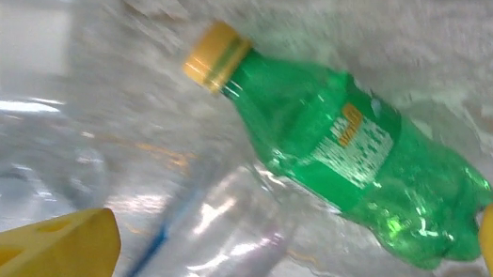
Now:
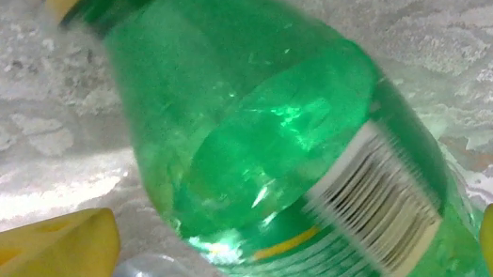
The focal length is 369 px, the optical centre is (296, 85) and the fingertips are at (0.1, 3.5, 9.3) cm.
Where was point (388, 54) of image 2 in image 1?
[433, 41]
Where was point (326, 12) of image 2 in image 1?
[399, 9]
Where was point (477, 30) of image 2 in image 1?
[491, 34]
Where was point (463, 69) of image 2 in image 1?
[481, 58]
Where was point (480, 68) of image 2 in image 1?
[492, 59]
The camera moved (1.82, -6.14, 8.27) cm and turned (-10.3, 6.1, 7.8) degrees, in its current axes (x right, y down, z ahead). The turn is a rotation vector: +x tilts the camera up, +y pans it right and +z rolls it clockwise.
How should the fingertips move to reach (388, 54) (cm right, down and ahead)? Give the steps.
Match in image 1: (433, 41)
Lens distortion: small
With the camera's turn undone = (433, 41) rotated by (10.3, -6.1, -7.8) degrees = (383, -42)
Disparity in y = -42 − 54 = -96 px
Pixels from centre = -42 − 85 = -127 px
Depth = (focal length × move down − pixels from centre × move ahead) ÷ disparity = (369 × (-6.14) − (-127) × 8.27) ÷ (-96) = (-2265.66 − (-1050.29)) ÷ (-96) = -1215.37 ÷ (-96) = 12.7 cm
Right of the camera = (x − centre x) × depth ÷ focal length = (388 − 296) × 12.7 ÷ 369 = 3.2 cm
Down from the camera = (y − centre y) × depth ÷ focal length = (54 − 85) × 12.7 ÷ 369 = -1.1 cm
From the fingertips = (right, down, depth) − fingertips = (3.2, -1.1, 12.7) − (0.1, 3.5, 9.3) = (3.1, -4.6, 3.4) cm
Between the fingers? no
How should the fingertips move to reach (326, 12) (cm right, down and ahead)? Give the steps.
Match in image 1: (399, 9)
Lens distortion: small
With the camera's turn undone = (399, 9) rotated by (10.3, -6.1, -7.8) degrees = (346, -72)
Disparity in y = -72 − 12 = -84 px
Pixels from centre = -72 − 85 = -157 px
Depth = (focal length × move down − pixels from centre × move ahead) ÷ disparity = (369 × (-6.14) − (-157) × 8.27) ÷ (-84) = (-2265.66 − (-1298.39)) ÷ (-84) = -967.27 ÷ (-84) = 11.5 cm
Right of the camera = (x − centre x) × depth ÷ focal length = (326 − 296) × 11.5 ÷ 369 = 0.9 cm
Down from the camera = (y − centre y) × depth ÷ focal length = (12 − 85) × 11.5 ÷ 369 = -2.3 cm
From the fingertips = (right, down, depth) − fingertips = (0.9, -2.3, 11.5) − (0.1, 3.5, 9.3) = (0.8, -5.8, 2.2) cm
Between the fingers? no
